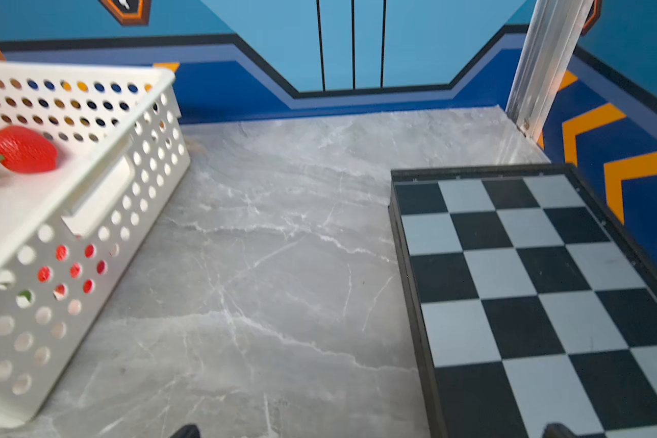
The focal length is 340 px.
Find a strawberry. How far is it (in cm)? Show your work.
Location: (26, 153)
Opposite edges: (17, 172), (31, 130)
Size in pixels = √((31 - 17)² + (172 - 130)²) = 44 px
True size ≈ 3.8 cm
Depth = focal length · true size / size in pixels = 340 · 3.8 / 44 = 29.4 cm
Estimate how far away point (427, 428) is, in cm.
18.9
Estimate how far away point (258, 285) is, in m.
0.249
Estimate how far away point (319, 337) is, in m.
0.223
